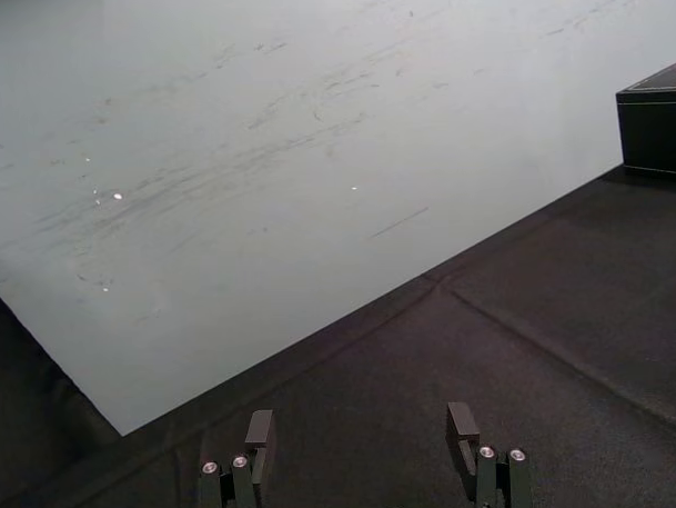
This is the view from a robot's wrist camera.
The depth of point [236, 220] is 66.2 cm.
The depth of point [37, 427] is 60.8 cm.
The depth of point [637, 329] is 34.0 cm.
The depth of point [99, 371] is 67.4 cm.
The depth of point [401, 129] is 69.2 cm.
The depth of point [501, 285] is 50.0 cm.
